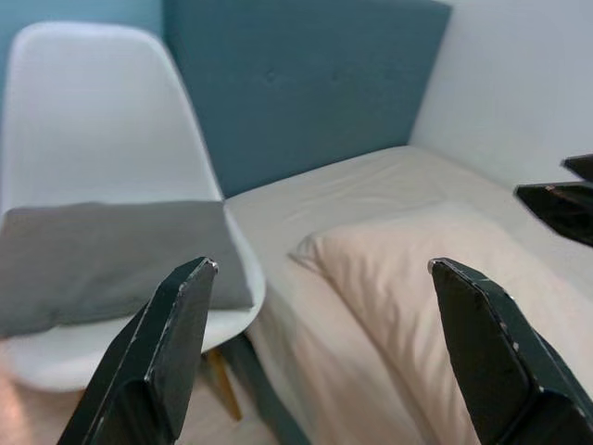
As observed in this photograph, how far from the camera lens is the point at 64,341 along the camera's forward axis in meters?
0.56

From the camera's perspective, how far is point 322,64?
932 millimetres

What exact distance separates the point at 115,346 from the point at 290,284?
0.67 metres

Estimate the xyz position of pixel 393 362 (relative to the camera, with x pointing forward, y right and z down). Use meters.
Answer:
(0.592, 0.147, 0.221)

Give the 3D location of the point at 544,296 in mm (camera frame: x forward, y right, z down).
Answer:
(625, 406, 124)

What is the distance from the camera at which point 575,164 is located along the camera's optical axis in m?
0.24

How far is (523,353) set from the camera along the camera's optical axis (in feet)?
0.23

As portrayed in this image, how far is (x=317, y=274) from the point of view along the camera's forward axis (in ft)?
2.49

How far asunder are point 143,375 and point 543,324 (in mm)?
662

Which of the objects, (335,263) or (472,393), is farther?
(335,263)

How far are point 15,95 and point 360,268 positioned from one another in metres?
0.67

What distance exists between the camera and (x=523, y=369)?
69 mm

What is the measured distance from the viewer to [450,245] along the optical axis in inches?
27.57

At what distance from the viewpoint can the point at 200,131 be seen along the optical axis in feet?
2.77

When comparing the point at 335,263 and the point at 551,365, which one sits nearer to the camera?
the point at 551,365

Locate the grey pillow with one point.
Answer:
(111, 254)

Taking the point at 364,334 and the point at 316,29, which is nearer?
the point at 364,334

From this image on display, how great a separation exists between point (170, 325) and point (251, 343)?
0.76 metres

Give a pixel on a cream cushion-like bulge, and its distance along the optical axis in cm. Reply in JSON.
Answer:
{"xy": [408, 269], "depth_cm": 64.9}
